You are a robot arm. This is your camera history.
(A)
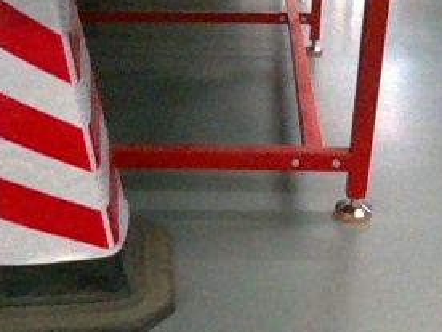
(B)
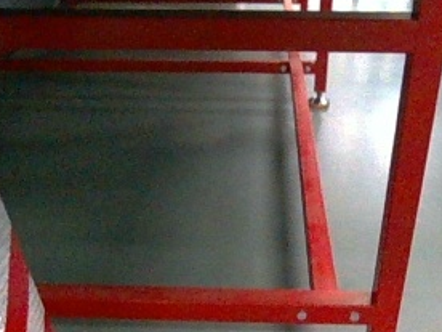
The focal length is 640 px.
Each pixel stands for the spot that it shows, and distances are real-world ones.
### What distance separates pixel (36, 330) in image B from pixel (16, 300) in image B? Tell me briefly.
I get 6.6 centimeters.

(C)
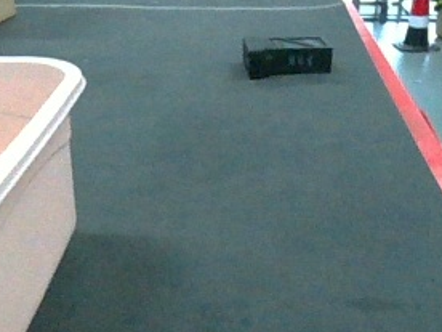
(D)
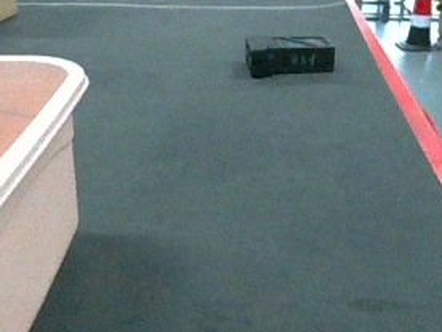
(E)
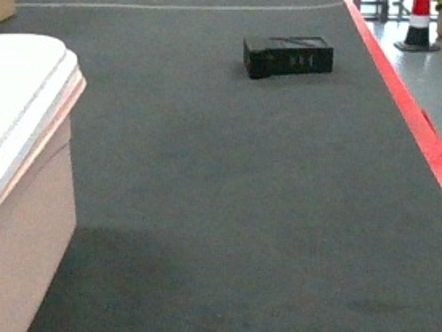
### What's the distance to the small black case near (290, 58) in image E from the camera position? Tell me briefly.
It's about 103.3 centimeters away.

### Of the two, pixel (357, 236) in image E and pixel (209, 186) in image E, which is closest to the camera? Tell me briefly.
Pixel (357, 236) in image E, by the look of it.

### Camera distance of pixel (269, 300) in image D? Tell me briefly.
It's 48.1 centimeters away.

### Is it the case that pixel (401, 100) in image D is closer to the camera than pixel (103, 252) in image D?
no

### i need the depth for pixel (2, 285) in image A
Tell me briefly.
Pixel (2, 285) in image A sits about 102.2 centimeters away.

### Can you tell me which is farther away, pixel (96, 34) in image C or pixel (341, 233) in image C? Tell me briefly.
The more distant is pixel (96, 34) in image C.

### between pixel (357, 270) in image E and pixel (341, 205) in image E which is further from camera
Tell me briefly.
Pixel (341, 205) in image E is deeper.

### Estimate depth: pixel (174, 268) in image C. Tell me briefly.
Looks like 52.6 centimeters.

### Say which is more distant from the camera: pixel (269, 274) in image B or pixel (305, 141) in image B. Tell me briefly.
That's pixel (305, 141) in image B.

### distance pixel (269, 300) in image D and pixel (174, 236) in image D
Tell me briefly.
It's about 12.9 centimeters.

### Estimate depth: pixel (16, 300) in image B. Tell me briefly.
Roughly 69.6 centimeters from the viewpoint.

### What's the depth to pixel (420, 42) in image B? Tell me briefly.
It's about 78.7 centimeters away.

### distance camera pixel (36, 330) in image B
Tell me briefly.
Roughly 74.2 centimeters from the viewpoint.

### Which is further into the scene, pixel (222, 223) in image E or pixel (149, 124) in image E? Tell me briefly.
The more distant is pixel (149, 124) in image E.

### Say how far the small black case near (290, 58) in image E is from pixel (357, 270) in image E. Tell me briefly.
57.3 centimeters or so.

